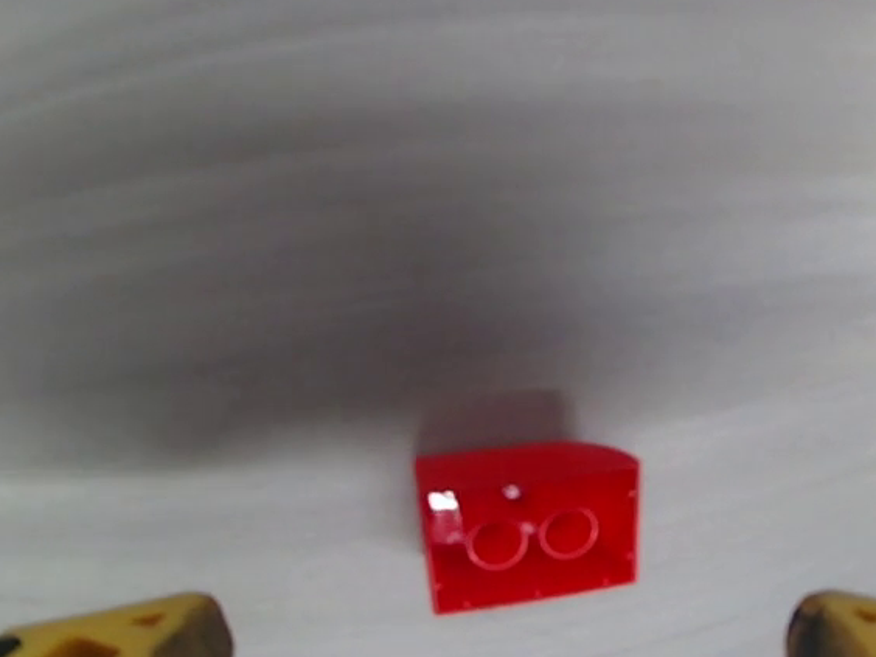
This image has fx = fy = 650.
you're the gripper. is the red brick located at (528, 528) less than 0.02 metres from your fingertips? No
